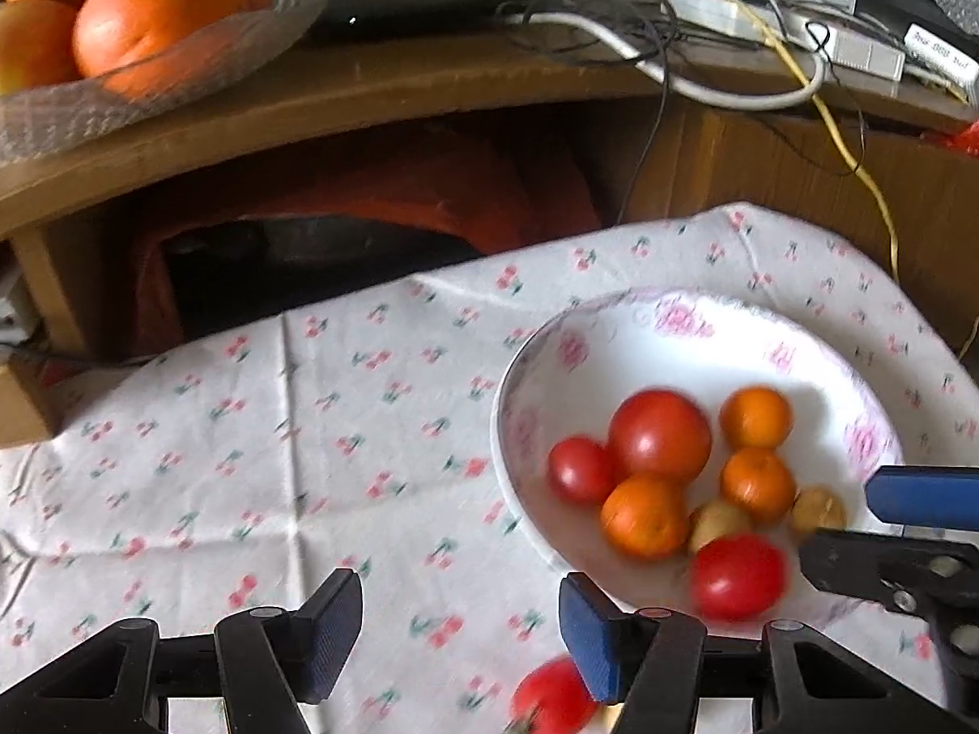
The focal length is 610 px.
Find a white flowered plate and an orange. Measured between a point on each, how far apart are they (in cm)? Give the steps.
White flowered plate: pixel (706, 345), depth ≈ 28.4 cm
Orange: pixel (643, 514), depth ≈ 20.6 cm
Offset across the image ≈ 9.4 cm
Depth offset = 28.4 - 20.6 = 7.8 cm
Straight-line distance = √(offset across the image² + depth offset²) = √(9.4² + 7.8²) = 12.2 cm
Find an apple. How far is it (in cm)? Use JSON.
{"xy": [31, 50], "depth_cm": 17.5}
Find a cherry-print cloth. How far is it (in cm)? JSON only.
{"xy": [202, 485], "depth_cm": 26.1}
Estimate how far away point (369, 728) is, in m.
0.193
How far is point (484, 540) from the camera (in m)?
0.241
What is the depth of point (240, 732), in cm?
6.5
